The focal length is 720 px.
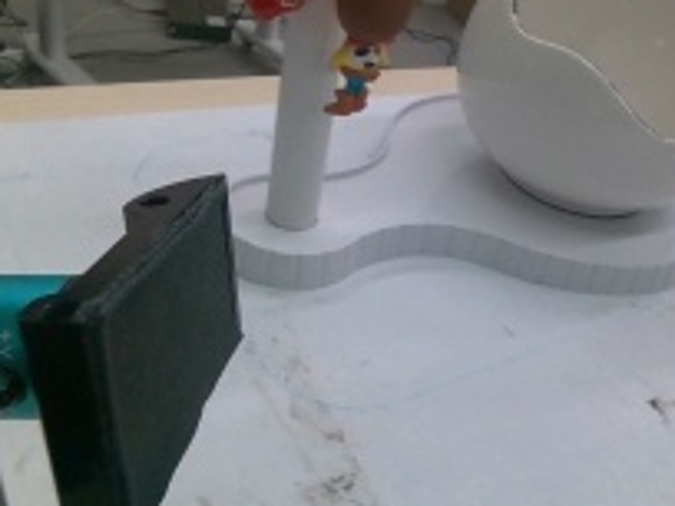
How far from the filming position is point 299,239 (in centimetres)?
27.2

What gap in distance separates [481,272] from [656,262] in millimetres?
78

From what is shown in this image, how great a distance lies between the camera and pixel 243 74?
200.1cm

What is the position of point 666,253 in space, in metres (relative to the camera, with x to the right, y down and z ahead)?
(0.147, 0.000, 0.305)

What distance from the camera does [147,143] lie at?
0.34 m

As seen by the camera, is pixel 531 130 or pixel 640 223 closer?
pixel 531 130

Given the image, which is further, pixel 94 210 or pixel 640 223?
pixel 640 223

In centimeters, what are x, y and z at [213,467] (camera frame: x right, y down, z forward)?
(-3.2, 5.8, 20.4)

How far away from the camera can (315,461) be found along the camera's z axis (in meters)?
0.21

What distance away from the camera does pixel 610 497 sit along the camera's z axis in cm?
21.0

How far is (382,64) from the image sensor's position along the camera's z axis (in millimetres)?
220

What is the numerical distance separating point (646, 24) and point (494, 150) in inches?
4.63

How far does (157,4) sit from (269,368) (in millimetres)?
2296

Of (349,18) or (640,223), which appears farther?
(640,223)

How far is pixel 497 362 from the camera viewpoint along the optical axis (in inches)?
9.94

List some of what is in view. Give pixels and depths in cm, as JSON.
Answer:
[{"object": "white eggshell-shaped bowl", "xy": [610, 90], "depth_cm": 25.9}, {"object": "white post", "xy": [296, 127], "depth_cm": 25.6}]

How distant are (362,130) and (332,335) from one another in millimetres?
142

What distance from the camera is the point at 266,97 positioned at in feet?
1.34
